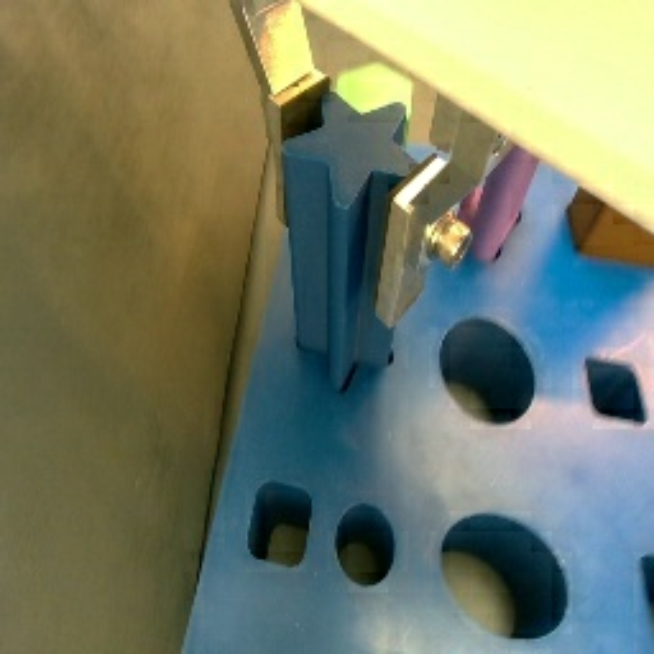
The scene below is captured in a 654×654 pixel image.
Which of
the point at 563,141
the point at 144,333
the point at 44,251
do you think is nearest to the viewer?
the point at 563,141

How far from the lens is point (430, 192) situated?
0.102 meters

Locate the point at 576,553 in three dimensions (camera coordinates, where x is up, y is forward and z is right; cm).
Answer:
(-6.3, 14.8, 9.6)

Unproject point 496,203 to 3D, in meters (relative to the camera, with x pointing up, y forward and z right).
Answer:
(0.045, 0.190, 0.085)

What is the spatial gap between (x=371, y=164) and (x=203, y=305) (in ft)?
0.454

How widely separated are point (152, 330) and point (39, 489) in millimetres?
71

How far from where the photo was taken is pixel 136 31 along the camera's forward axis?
0.241m

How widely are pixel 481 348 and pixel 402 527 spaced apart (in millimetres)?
88

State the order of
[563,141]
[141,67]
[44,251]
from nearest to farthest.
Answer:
[563,141], [44,251], [141,67]

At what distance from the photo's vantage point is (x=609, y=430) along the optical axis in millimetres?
169

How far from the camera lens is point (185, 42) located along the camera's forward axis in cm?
27.3

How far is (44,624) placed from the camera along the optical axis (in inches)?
5.34

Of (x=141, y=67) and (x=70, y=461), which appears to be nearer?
(x=70, y=461)

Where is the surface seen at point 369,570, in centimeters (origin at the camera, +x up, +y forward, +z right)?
(-8.0, 17.7, 2.2)

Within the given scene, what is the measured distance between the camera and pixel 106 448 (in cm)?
16.6

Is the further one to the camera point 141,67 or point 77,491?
point 141,67

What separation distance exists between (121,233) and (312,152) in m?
0.125

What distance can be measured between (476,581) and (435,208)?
139mm

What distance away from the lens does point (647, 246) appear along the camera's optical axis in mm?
200

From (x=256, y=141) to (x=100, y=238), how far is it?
0.153m

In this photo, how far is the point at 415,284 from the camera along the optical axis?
0.390 ft

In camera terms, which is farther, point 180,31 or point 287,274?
point 180,31

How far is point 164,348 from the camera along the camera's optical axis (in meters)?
0.200
